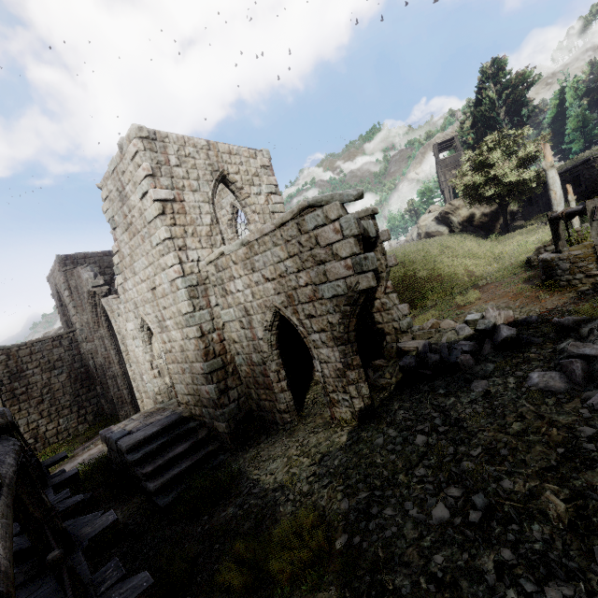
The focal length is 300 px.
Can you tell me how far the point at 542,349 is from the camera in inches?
255

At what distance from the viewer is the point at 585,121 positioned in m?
31.4

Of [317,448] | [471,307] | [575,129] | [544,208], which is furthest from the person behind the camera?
[575,129]

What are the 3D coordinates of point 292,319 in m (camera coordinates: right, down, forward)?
(-0.17, 0.55, 8.17)

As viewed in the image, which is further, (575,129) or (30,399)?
(575,129)

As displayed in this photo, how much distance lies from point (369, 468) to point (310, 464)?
1616 millimetres

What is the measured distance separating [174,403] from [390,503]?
10535 mm

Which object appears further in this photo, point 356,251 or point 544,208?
point 544,208

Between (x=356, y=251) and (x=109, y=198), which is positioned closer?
(x=356, y=251)

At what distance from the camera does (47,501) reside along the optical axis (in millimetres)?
5070

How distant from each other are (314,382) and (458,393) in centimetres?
675

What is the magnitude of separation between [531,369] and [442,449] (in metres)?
2.62

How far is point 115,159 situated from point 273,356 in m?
9.10

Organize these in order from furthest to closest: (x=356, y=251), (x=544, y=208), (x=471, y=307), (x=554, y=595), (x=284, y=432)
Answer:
(x=544, y=208)
(x=471, y=307)
(x=284, y=432)
(x=356, y=251)
(x=554, y=595)

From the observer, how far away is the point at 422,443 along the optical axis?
18.5 feet

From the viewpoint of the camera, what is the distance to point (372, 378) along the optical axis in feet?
28.9

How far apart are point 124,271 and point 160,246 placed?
3.77 m

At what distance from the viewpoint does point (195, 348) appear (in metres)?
10.0

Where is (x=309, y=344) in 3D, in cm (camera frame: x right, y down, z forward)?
(29, 121, 797)

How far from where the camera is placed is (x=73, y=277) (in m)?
18.2

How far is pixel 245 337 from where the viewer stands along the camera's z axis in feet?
32.7

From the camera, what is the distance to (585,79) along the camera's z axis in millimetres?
45438

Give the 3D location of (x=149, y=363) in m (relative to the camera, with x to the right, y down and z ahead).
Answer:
(-6.56, 2.86, 13.16)
